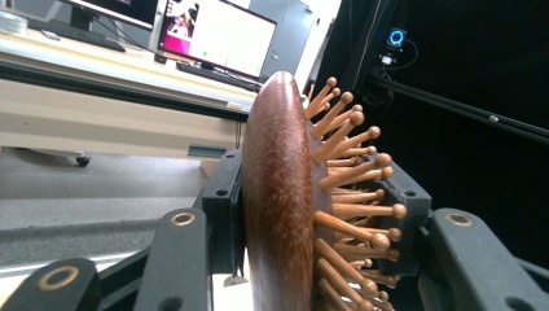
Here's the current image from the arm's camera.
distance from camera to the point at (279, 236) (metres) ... 0.07
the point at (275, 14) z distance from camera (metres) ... 3.85
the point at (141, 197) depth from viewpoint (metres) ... 1.56
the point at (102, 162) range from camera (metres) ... 1.73
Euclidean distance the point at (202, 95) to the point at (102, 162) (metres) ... 0.92
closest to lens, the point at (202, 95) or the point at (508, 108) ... point at (508, 108)
